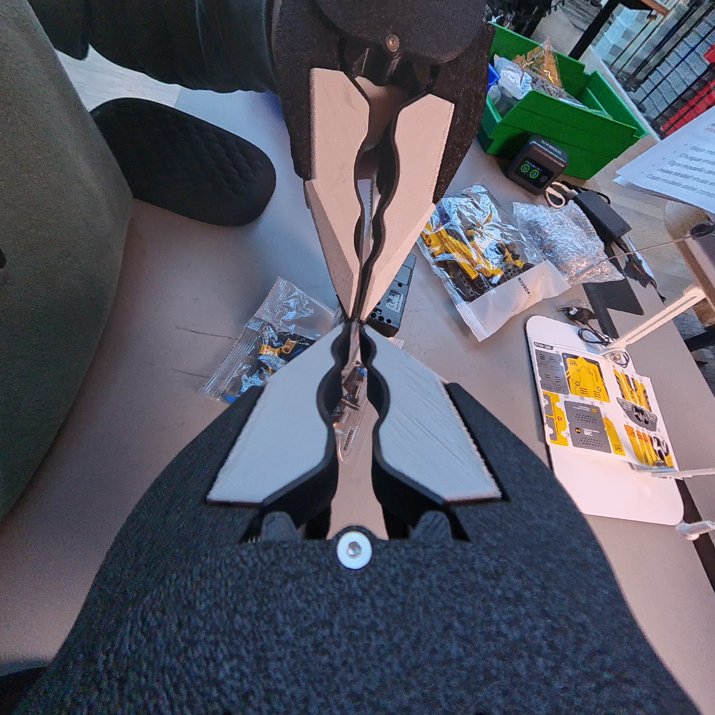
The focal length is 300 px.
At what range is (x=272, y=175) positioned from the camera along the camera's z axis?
1.096ft

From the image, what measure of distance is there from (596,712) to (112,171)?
343 millimetres

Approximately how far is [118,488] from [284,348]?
0.470 feet

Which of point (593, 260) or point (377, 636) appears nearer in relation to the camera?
point (377, 636)

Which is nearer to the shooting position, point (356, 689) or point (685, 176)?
point (356, 689)

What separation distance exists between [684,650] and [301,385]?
0.420 metres

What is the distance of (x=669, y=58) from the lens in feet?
11.738

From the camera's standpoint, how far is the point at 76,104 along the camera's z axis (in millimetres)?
195

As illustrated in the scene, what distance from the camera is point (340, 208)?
0.132m

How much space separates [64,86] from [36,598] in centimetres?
29.8

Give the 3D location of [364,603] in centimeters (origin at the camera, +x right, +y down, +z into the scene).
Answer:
(0.1, 3.7, 4.6)

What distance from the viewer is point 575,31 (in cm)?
381.4

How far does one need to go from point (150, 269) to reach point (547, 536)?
315mm

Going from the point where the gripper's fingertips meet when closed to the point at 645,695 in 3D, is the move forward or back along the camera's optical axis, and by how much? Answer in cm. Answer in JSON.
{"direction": "back", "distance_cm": 11.4}

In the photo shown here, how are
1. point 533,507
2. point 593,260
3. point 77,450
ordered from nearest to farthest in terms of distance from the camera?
point 533,507
point 77,450
point 593,260

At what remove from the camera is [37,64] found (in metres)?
0.166

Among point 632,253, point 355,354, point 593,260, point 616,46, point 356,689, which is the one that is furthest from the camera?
point 616,46

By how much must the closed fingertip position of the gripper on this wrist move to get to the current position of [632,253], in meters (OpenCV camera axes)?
(0.494, -0.172, 0.386)

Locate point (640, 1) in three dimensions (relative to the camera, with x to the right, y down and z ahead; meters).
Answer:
(1.991, -2.508, 2.112)

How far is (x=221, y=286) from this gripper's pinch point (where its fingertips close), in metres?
0.180

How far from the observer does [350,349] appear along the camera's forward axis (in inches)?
4.95

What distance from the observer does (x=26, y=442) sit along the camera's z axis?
0.166 meters

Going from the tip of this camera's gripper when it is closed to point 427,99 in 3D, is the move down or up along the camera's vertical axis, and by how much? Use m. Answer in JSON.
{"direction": "up", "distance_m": 0.096}

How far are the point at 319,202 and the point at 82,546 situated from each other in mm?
234

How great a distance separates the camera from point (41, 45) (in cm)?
17.0

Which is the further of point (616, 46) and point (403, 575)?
point (616, 46)

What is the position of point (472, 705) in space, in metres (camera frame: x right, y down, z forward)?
(0.014, 0.043, 0.037)
